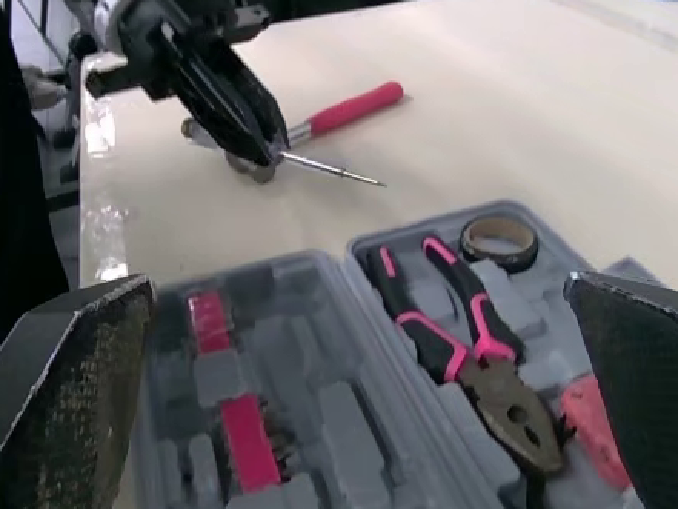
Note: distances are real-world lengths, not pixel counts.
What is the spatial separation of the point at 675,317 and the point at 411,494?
0.185 m

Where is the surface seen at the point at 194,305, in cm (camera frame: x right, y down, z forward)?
(-7.8, 2.7, 32.2)

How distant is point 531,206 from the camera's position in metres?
0.398

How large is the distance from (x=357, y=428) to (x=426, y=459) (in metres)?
0.032

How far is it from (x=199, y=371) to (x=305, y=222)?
0.146 meters

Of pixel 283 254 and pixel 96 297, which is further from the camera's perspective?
pixel 283 254

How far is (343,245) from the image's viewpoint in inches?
14.87

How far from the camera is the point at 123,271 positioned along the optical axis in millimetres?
374

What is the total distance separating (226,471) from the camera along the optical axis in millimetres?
249

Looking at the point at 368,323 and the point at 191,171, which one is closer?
the point at 368,323

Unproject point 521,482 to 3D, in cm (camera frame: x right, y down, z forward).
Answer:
(7.1, 8.9, 24.0)

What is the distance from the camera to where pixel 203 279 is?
332 millimetres

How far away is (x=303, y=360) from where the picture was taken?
0.298 metres

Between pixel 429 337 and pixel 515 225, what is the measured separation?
0.102 metres

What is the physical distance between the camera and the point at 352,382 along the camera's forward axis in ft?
0.930

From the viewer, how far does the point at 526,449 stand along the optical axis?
0.804 ft

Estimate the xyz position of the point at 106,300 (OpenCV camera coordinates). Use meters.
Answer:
(-0.031, 0.006, 0.080)

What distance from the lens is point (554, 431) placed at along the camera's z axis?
0.254m

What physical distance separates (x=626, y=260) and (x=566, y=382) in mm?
89

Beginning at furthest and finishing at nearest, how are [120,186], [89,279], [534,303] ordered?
[120,186] → [89,279] → [534,303]

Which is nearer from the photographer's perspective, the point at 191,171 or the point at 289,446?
the point at 289,446

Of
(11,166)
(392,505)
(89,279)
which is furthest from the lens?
(11,166)

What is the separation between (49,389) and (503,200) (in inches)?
13.32
